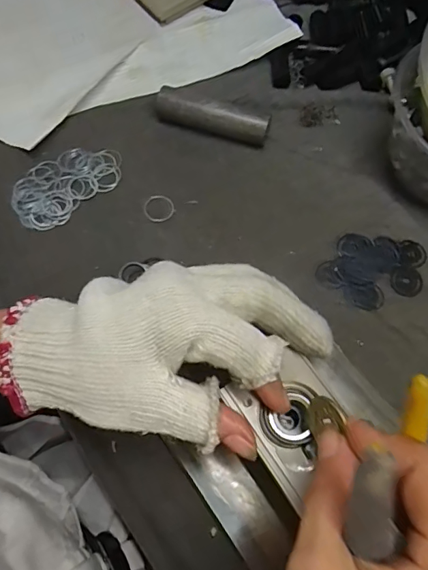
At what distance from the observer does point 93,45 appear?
0.410 metres

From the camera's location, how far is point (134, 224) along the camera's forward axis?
347 millimetres

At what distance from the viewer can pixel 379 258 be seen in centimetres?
33.7

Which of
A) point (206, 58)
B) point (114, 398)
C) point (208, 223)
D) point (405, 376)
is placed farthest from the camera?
point (206, 58)

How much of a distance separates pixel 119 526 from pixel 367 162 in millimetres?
356

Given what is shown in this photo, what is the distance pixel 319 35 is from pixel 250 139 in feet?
0.434

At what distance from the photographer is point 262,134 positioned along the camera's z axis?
14.38 inches

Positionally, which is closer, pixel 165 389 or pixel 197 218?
pixel 165 389

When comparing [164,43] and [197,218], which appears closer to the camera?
[197,218]

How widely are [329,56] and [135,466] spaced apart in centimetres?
36.9

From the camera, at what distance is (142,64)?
0.406m

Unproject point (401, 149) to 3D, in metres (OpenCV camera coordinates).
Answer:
(0.137, -0.099, 0.332)

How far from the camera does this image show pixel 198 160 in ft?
1.220

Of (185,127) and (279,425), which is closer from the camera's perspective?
(279,425)

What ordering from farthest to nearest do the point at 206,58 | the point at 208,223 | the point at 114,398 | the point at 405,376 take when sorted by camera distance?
the point at 206,58, the point at 208,223, the point at 405,376, the point at 114,398

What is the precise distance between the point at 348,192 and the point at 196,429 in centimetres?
23.0

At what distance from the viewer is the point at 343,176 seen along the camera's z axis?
1.193ft

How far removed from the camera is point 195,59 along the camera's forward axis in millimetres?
407

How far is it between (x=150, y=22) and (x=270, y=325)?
0.340 m

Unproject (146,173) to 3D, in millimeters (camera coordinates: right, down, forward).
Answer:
(-54, -90, 366)

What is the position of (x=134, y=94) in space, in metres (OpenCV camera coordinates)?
(-0.068, -0.165, 0.393)

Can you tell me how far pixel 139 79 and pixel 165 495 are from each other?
13.13 inches

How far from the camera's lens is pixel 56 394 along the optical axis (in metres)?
0.223
